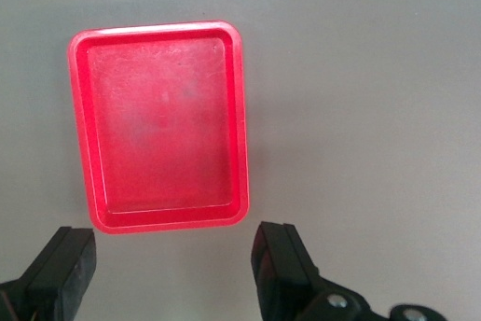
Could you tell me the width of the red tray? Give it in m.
Roughly 0.266 metres.
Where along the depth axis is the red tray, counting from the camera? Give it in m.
Roughly 0.554 metres.
